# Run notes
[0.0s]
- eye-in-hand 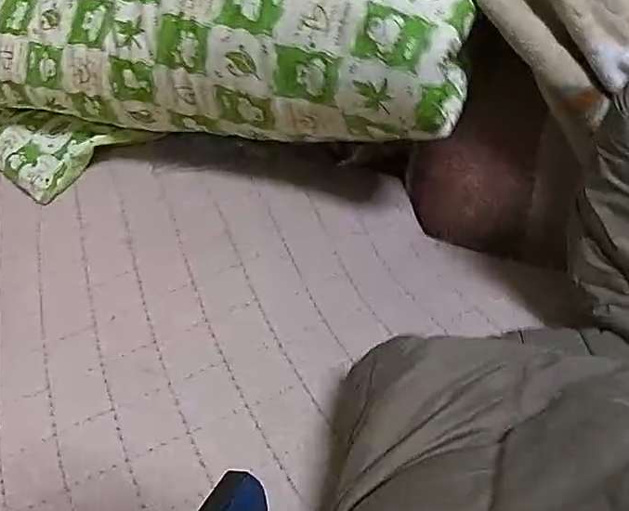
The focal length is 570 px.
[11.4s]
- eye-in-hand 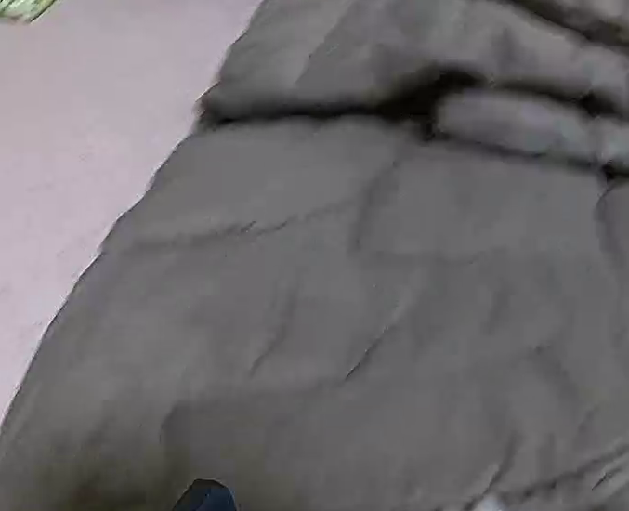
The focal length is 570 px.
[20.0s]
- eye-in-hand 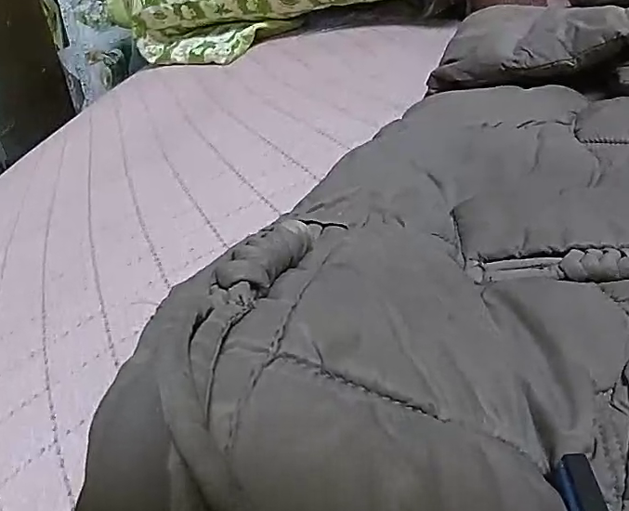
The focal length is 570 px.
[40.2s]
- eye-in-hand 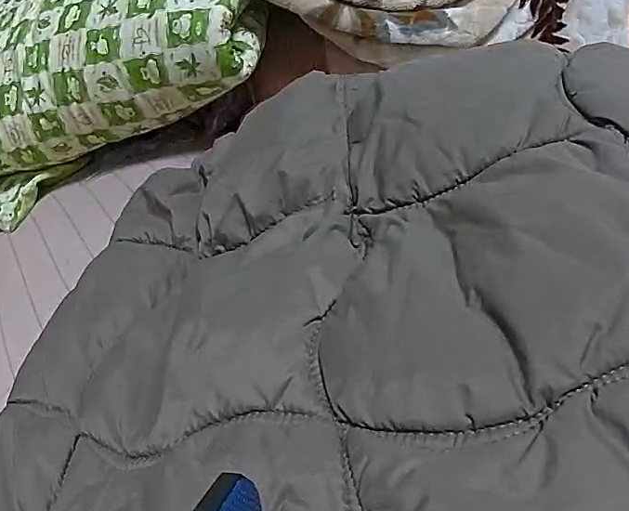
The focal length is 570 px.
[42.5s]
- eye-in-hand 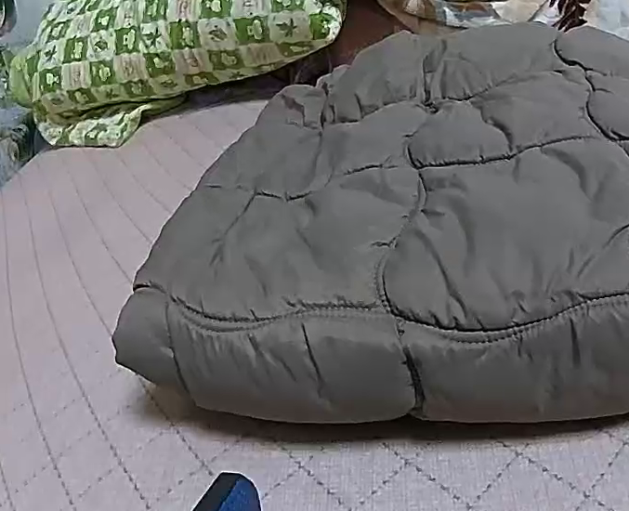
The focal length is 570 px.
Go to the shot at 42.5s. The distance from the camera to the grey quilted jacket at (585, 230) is 0.203 metres.
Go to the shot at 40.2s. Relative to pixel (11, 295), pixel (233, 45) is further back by 0.090 metres.
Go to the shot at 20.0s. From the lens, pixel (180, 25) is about 0.748 metres away.
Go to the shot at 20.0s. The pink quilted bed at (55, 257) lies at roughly 0.340 metres from the camera.
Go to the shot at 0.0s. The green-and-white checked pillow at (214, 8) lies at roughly 0.363 metres from the camera.
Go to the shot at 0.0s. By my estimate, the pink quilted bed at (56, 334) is 0.327 metres from the camera.
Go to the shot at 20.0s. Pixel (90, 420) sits 0.201 metres from the camera.
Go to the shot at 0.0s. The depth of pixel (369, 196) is 0.483 metres.
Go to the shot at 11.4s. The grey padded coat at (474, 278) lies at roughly 0.186 metres from the camera.
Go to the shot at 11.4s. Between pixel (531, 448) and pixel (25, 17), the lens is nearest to pixel (531, 448).
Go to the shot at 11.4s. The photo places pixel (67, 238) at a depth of 0.271 metres.
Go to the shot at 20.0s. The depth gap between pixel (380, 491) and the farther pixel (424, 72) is 0.440 metres.
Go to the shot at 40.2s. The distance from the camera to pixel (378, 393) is 0.129 metres.
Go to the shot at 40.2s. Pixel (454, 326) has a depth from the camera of 0.135 metres.
